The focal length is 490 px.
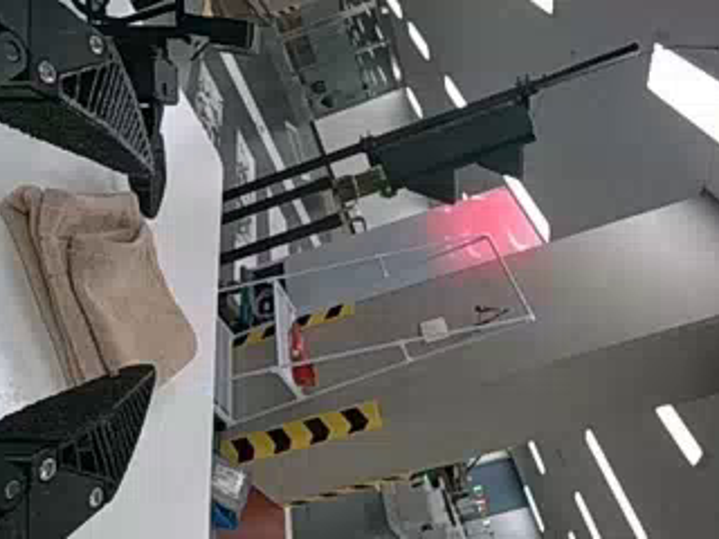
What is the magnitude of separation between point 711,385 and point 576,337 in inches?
37.12

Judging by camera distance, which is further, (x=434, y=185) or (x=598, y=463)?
(x=598, y=463)

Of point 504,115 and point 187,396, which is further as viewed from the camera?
point 504,115

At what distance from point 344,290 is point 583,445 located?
5100 mm

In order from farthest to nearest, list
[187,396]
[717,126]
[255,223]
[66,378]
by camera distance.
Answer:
[255,223]
[717,126]
[187,396]
[66,378]

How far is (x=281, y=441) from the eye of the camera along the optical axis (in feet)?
7.608

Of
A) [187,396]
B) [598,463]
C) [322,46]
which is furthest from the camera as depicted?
[322,46]

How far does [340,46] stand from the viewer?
9041 mm

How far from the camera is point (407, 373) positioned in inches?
91.51

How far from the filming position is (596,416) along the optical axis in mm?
2625

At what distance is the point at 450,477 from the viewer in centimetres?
1011.2

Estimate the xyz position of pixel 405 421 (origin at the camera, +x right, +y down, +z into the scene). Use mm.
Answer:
(215, 718, 2324)

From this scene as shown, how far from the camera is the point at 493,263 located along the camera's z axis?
2659 millimetres

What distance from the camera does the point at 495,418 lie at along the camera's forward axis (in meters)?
2.458

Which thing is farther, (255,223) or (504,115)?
(255,223)

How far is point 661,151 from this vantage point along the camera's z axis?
9.555 feet

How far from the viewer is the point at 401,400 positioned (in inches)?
89.29

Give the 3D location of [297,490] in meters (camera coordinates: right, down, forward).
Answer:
(-0.349, 1.241, 2.717)

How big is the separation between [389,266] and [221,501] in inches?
58.90

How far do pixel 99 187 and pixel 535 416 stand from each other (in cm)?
244.9

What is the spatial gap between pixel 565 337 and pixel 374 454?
43.79 inches

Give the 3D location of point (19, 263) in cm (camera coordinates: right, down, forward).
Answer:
(-29.0, -0.5, 39.8)

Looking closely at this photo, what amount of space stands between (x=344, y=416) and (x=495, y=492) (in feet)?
37.719
